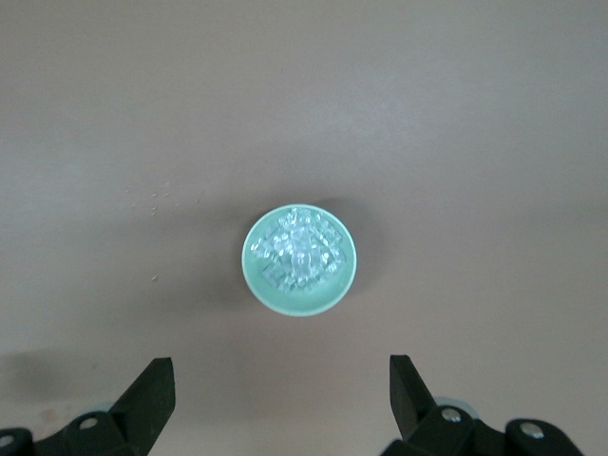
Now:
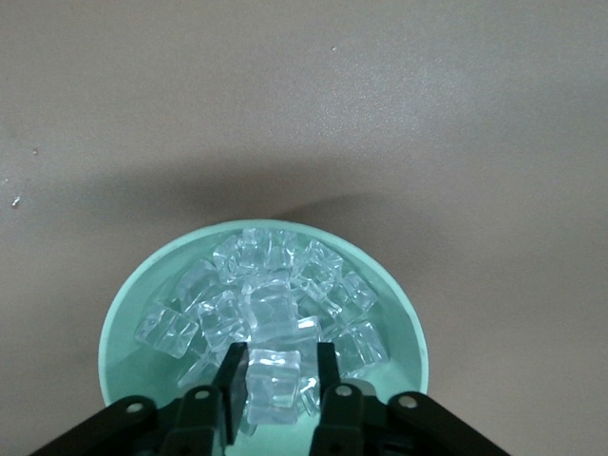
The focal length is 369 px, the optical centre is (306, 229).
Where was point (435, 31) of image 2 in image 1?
[364, 137]
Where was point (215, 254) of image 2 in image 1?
[279, 220]
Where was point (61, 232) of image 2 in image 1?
[215, 211]
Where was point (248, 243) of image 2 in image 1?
[293, 215]
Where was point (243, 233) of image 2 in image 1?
[291, 210]
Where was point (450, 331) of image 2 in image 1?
[375, 256]
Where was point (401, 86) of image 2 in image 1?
[352, 157]
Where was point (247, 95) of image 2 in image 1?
[293, 159]
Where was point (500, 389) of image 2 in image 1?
[398, 284]
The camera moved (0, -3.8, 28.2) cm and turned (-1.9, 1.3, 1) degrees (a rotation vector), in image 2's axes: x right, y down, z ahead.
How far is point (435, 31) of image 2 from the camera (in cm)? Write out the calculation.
Same point in image 1: (364, 137)
Lens distortion: small
With the camera's turn undone = (364, 137) rotated by (1.9, -1.3, -1) degrees = (354, 123)
Shift in y = 123 - 31 = 92 px
Pixels from centre = 123 - 229 = -106 px
Depth = (focal length * move down - pixels from centre * move ahead) / shift = (369 * (-3.8) - (-106) * 28.2) / 92 = (-1402.2 - (-2989.2)) / 92 = 1587 / 92 = 17.2 cm
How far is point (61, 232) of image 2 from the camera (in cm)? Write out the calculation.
Same point in image 1: (215, 211)
Lens distortion: small
With the camera's turn undone = (215, 211) rotated by (1.9, -1.3, -1) degrees = (205, 200)
Shift in x = 205 - 61 = 144 px
Pixels from centre = 205 - 306 = -101 px
Depth = (focal length * move right - pixels from centre * move ahead) / shift = (369 * 0 - (-101) * 28.2) / 144 = (0 - (-2848.2)) / 144 = 2848.2 / 144 = 19.8 cm
